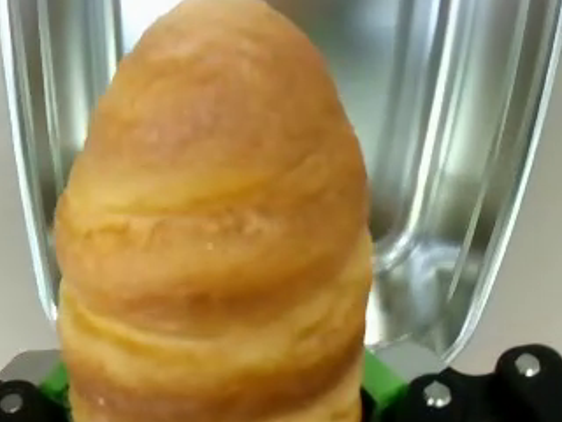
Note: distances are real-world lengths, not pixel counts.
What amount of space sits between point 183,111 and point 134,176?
1.2 centimetres

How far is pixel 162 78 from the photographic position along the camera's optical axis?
0.09 metres

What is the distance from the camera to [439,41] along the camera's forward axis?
0.18 m

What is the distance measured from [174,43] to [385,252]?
0.14 metres

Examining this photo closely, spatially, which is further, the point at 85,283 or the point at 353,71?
the point at 353,71

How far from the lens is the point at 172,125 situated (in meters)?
0.09

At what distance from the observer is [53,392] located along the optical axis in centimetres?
10.7

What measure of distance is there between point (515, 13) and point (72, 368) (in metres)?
0.15

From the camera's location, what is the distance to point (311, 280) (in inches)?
3.65

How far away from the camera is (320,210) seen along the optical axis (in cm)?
9.3

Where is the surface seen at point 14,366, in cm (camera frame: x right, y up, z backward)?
(-5.1, -3.1, -11.5)

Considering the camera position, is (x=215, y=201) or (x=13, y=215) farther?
(x=13, y=215)

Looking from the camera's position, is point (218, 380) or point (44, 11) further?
point (44, 11)

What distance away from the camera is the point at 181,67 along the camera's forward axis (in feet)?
0.30

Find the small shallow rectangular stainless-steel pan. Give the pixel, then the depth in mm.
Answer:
[515, 81], 176 mm

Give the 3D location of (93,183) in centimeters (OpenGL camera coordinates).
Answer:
(-2.8, 0.4, -9.2)

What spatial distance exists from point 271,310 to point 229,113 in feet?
0.09

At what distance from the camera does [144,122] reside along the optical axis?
0.293 feet
